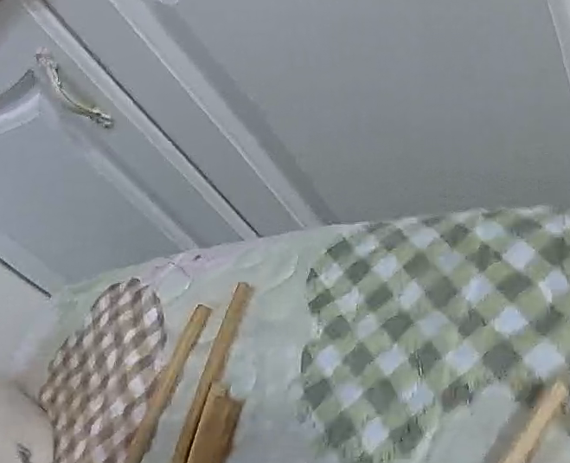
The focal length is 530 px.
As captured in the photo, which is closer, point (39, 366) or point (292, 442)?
point (292, 442)

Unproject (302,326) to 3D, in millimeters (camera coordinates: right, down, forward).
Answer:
(6, 33, 186)

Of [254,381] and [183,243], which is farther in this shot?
[183,243]

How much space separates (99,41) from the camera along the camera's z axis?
1.388ft

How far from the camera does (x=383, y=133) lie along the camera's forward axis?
429mm

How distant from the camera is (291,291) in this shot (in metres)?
0.20

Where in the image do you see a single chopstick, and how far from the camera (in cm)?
[508, 459], 11.2 cm

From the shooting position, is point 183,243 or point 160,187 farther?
point 183,243

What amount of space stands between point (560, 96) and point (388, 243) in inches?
9.74

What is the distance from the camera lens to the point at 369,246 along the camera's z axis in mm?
192

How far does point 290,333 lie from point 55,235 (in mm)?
592

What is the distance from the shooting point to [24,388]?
0.32 meters

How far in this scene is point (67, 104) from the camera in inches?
18.14

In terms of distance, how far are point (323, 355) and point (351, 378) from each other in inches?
0.62

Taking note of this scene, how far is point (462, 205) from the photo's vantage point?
46.1cm

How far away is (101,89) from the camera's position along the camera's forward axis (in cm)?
46.3

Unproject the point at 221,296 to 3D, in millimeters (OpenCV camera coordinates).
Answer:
(-27, 27, 228)

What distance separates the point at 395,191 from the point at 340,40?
0.16 meters
